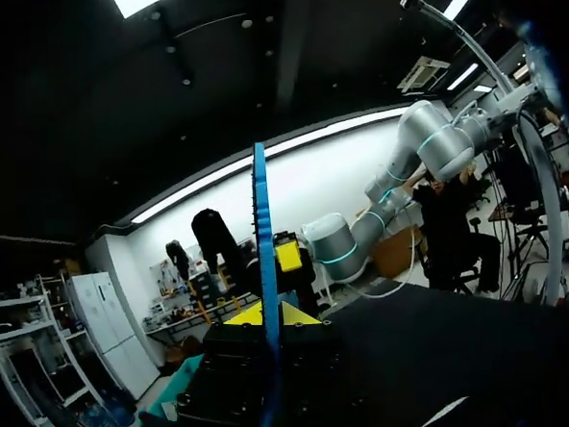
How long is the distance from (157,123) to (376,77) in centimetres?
404.6

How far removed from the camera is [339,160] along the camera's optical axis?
348.0 centimetres

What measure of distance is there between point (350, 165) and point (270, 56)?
2293mm

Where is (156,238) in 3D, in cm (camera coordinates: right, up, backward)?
(-230.4, -41.6, -311.6)

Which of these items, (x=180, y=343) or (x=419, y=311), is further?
(x=180, y=343)

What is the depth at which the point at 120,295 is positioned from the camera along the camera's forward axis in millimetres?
2248

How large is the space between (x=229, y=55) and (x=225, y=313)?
147.08 inches

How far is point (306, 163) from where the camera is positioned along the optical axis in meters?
3.44

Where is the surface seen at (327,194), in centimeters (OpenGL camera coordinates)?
(71.5, 31.6, -334.0)

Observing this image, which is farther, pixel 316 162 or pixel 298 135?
pixel 316 162

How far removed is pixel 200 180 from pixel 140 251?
1843 mm

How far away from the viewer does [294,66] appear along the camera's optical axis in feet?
6.76

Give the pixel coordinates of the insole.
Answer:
[261,238]

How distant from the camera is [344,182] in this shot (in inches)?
133.73

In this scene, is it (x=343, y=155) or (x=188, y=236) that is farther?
(x=343, y=155)

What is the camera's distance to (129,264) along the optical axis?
2.79m

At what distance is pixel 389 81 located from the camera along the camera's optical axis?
322.5 cm

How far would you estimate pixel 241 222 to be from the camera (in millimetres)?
3201
